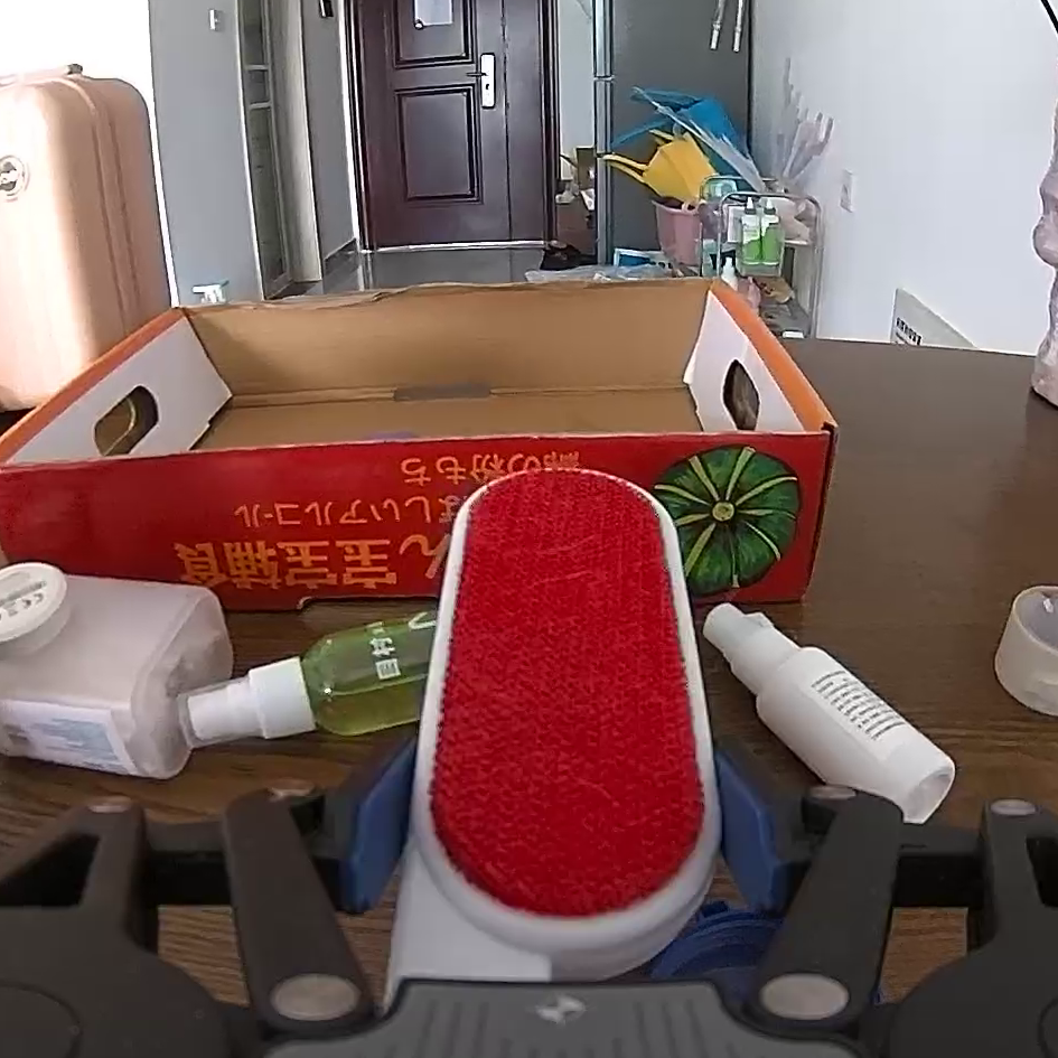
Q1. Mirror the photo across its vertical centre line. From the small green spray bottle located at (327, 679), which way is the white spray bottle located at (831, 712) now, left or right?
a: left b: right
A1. a

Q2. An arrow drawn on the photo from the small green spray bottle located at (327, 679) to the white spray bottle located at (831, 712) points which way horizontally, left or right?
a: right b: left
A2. a

